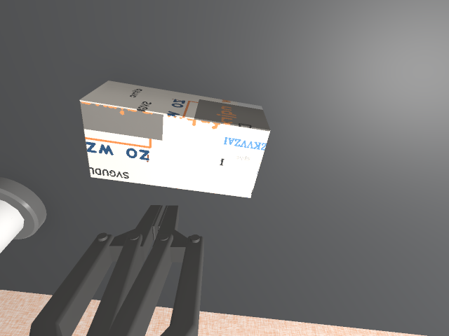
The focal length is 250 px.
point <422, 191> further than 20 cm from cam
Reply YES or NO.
YES
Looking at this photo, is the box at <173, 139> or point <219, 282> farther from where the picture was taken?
Point <219, 282>, by depth.
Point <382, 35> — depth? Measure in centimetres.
I'd estimate 21.8 cm.
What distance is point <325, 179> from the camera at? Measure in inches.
The depth is 11.9 in.
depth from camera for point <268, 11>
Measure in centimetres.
I'd say 20.8 cm.
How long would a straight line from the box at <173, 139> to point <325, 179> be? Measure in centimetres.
Approximately 19.1 cm.
